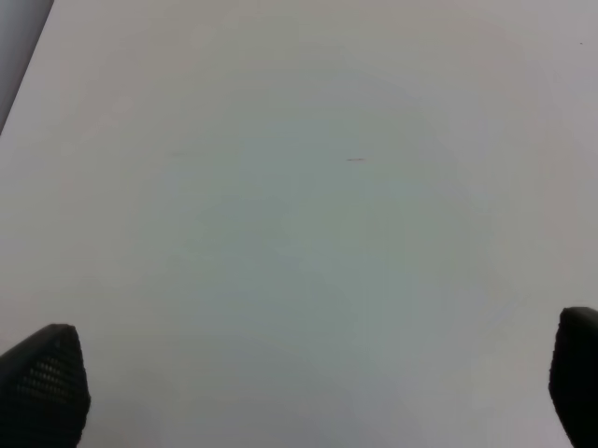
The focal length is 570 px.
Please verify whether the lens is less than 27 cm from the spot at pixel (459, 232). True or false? false
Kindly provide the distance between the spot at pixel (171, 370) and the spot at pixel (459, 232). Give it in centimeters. 22.2 cm
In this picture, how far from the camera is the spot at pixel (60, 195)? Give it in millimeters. 436 mm
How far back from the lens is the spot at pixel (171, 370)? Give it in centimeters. 36.5 cm
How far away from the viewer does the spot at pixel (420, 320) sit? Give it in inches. 15.0 in
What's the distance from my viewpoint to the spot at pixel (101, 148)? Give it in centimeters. 45.9 cm
